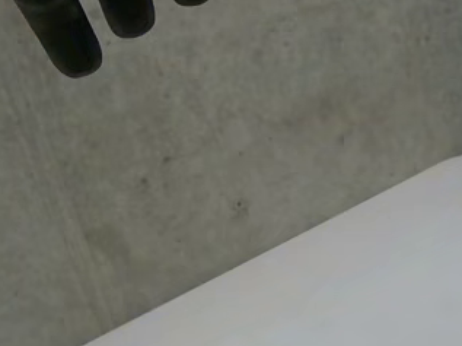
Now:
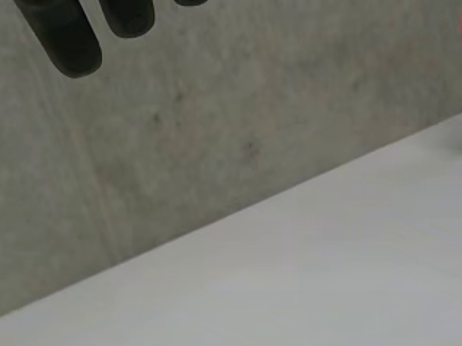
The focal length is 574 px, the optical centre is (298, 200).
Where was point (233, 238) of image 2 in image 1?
[225, 300]
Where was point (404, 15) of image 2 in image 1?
[385, 67]
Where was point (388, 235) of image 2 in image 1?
[379, 295]
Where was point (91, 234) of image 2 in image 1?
[81, 302]
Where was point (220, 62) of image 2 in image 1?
[206, 123]
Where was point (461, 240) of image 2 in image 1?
[452, 298]
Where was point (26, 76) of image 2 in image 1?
[14, 149]
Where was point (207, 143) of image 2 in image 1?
[196, 204]
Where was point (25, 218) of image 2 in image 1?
[14, 290]
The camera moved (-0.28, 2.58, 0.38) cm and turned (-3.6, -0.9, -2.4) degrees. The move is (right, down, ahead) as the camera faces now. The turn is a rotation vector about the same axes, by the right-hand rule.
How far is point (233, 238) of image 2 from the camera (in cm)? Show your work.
In image 1: (225, 300)
Lens distortion: small
With the camera's turn undone = (225, 300) rotated by (3.6, 0.9, 2.4) degrees = (231, 260)
Shift in y = 260 - 238 = 22 px
Pixels from centre = 260 - 200 = 60 px
Depth = (focal length * move down - pixels from centre * move ahead) / shift = (574 * 2.58 - 60 * 0.38) / 22 = (1480.92 - 22.8) / 22 = 1458.12 / 22 = 66.3 cm
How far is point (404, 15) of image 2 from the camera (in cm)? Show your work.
In image 1: (385, 67)
Lens distortion: small
With the camera's turn undone = (385, 67) rotated by (3.6, 0.9, 2.4) degrees = (402, 32)
Shift in y = 32 - 15 = 17 px
Pixels from centre = 32 - 200 = -168 px
Depth = (focal length * move down - pixels from centre * move ahead) / shift = (574 * 2.58 - (-168) * 0.38) / 17 = (1480.92 - (-63.84)) / 17 = 1544.76 / 17 = 90.9 cm
